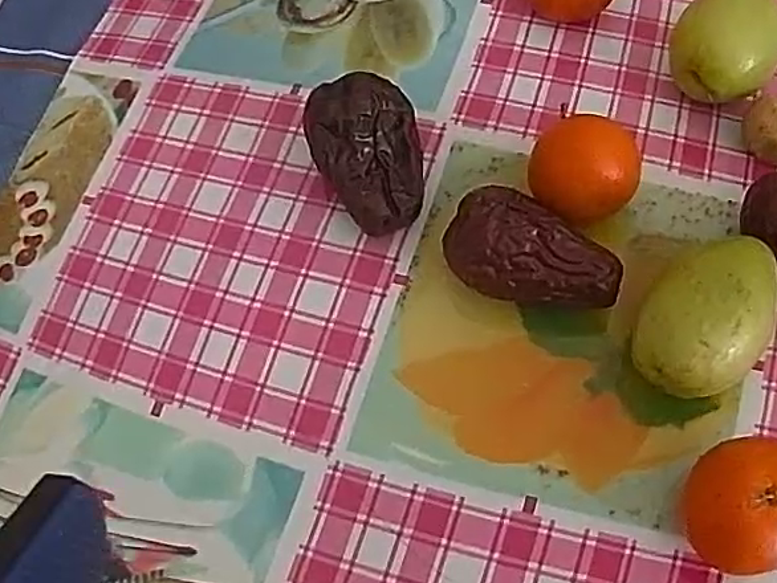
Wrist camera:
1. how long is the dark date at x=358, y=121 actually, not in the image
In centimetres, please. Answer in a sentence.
From one end to the other, the dark date at x=358, y=121 is roughly 5.4 centimetres.
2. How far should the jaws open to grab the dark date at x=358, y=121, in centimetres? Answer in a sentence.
The width of the dark date at x=358, y=121 is 3.4 centimetres.
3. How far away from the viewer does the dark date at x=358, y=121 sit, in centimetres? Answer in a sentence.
The camera is separated from the dark date at x=358, y=121 by 25.8 centimetres.
